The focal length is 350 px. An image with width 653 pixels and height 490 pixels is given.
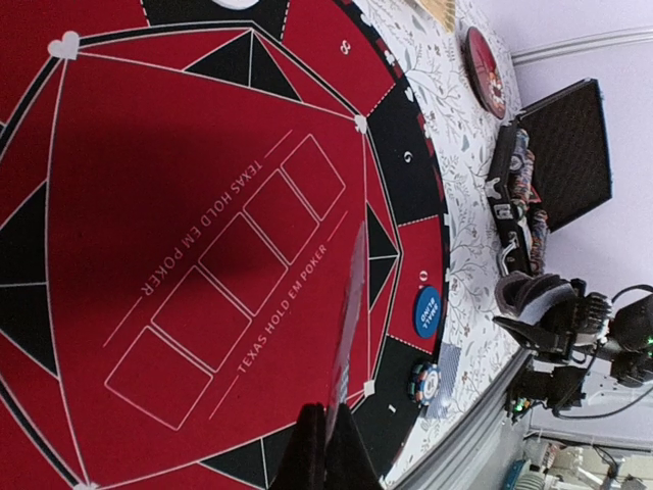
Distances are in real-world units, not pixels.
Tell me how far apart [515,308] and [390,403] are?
0.150 m

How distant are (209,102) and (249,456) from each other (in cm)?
19.9

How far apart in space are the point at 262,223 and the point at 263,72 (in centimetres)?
9.1

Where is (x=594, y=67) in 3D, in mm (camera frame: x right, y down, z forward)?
(676, -432, 612)

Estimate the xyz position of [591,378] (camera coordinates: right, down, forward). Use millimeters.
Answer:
(504, 259, 487)

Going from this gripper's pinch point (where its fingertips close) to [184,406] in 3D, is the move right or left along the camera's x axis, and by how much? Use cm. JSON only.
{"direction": "left", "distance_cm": 7.0}

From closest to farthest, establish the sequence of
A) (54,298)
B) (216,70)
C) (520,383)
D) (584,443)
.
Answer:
(54,298) → (216,70) → (520,383) → (584,443)

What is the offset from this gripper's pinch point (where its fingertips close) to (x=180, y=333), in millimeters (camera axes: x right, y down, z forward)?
(-69, -8, 58)

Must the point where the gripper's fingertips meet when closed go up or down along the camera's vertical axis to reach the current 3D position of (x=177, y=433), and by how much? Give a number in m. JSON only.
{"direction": "down", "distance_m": 0.044}

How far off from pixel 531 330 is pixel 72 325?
0.395 meters

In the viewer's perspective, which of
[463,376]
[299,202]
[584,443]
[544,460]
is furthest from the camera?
[544,460]

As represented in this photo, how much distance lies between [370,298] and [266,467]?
139 millimetres

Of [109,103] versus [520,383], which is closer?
[109,103]

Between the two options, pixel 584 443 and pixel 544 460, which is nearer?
pixel 584 443

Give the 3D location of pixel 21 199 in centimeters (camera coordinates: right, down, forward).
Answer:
(-12.1, -1.6, 10.2)

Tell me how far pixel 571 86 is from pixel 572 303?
0.439 meters

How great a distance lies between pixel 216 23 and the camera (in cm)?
16.6

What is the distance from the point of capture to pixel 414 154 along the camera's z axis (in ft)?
1.009

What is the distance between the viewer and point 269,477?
7.16 inches

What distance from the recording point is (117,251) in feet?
0.435

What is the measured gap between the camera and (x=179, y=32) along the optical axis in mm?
150

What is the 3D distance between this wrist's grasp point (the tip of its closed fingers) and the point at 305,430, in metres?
0.020

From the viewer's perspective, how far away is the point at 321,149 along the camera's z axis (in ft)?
0.729

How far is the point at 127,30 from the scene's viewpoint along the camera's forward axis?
0.427 feet

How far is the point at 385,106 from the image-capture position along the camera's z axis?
0.276 m

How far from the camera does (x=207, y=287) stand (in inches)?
6.44

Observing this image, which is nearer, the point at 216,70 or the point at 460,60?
the point at 216,70
